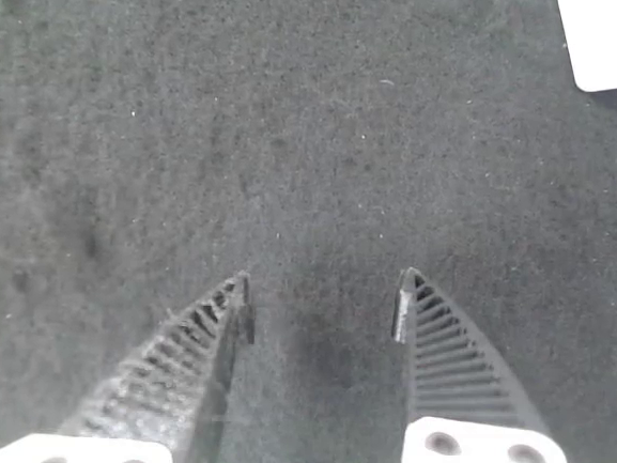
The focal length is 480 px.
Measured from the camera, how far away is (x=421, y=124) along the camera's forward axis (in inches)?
5.91

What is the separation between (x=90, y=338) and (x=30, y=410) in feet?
0.088

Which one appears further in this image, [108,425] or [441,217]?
[441,217]

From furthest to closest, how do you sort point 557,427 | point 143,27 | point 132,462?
point 143,27 > point 557,427 > point 132,462

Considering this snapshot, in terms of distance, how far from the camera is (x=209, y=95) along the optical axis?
15.4cm

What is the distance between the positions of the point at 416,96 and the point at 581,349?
0.087 m

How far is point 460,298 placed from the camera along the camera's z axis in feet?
0.464

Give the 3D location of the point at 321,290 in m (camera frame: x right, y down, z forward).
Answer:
(0.004, 0.017, 0.143)

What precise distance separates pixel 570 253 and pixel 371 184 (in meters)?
0.060

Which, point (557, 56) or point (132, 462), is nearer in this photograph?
point (132, 462)

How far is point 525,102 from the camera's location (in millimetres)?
150

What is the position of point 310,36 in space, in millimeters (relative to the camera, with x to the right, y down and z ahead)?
(1, -63, 156)

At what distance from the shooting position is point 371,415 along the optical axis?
0.453 feet

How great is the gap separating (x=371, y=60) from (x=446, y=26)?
2.6 centimetres

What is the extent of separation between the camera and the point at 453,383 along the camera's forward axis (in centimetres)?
9.2

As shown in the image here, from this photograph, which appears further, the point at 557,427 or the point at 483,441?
the point at 557,427

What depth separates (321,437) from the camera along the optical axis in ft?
0.453

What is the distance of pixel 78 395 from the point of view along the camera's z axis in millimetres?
143

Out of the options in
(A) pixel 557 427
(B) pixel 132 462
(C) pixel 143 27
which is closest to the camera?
(B) pixel 132 462

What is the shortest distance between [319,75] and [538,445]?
0.385 ft

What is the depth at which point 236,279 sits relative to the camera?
0.407 feet

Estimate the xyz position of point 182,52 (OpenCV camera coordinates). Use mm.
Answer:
(-41, -58, 157)

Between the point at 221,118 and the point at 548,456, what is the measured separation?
123 millimetres
